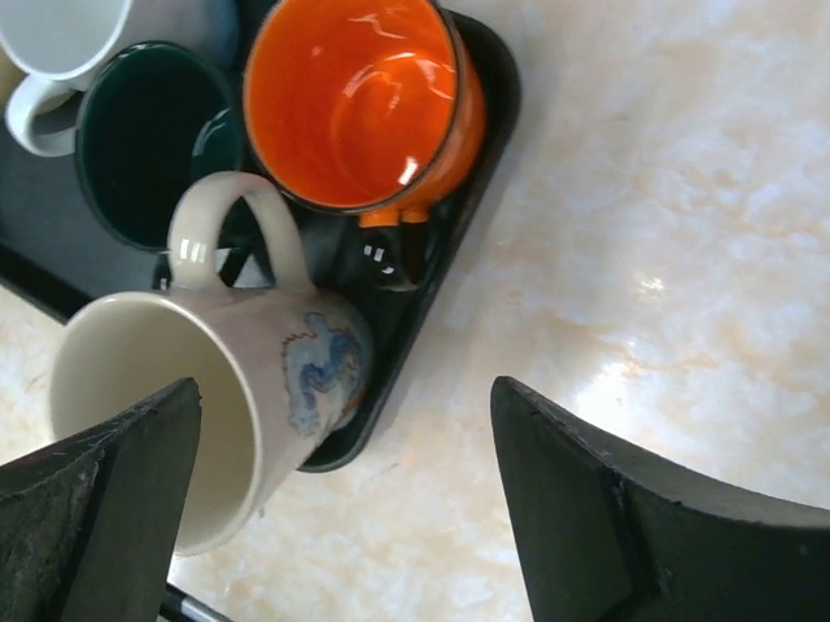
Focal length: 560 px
Operator: Sweeping the orange cup seen at <365, 104> away from the dark green cup seen at <158, 122> means moving it which way in the image, left or right?
Robot: right
Operator: Sorting the image centre and the dark green cup seen at <158, 122> by x ascending, which comes first, the object or the centre?
Robot: the object
Operator: From the viewpoint of someone standing in front of the camera but facing toward the lens, on which side, right or left, does the white cup seen at <59, 35> sit relative to the orange cup seen at <365, 104>?
Robot: right
